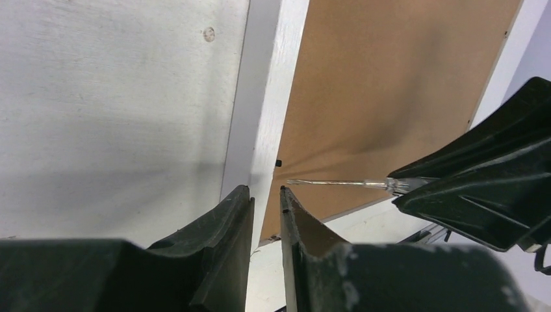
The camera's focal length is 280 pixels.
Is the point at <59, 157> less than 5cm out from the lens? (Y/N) N
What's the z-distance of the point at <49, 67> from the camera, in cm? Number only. 10.3
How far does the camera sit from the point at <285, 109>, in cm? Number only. 15.7
